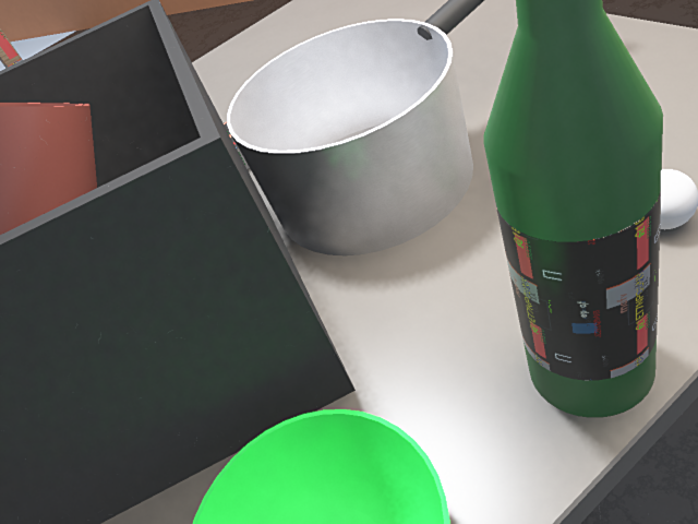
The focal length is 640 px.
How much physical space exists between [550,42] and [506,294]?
10.02 inches

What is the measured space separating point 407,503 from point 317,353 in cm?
10.8

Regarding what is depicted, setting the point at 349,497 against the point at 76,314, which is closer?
the point at 76,314

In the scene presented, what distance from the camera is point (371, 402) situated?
0.44 metres

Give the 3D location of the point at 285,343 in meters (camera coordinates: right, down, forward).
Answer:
(-0.040, 0.051, 0.400)

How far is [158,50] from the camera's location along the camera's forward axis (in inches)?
20.25

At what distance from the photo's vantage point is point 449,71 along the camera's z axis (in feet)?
1.63

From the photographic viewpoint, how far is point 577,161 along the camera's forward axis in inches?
10.09

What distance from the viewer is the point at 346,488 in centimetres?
39.3

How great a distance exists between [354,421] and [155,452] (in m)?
0.14

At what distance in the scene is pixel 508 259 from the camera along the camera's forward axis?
33.3 cm

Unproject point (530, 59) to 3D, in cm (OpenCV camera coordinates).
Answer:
(7.1, -8.0, 25.0)

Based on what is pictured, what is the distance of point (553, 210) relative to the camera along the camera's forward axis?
0.27 m

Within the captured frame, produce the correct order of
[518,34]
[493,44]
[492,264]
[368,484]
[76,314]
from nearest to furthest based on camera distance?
[518,34] → [76,314] → [368,484] → [492,264] → [493,44]

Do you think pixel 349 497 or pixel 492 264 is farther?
pixel 492 264

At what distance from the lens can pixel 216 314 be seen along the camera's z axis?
0.37 meters

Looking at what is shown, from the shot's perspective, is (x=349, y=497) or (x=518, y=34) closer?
(x=518, y=34)

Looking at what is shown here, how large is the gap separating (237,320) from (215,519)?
0.385 ft

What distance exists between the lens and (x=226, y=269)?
0.35m

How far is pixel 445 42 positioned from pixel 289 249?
0.23 meters

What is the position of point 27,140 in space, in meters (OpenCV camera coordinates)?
(-0.193, -0.073, 0.381)

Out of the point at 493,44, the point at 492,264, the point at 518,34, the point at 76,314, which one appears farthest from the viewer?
the point at 493,44

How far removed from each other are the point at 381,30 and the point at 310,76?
84 mm
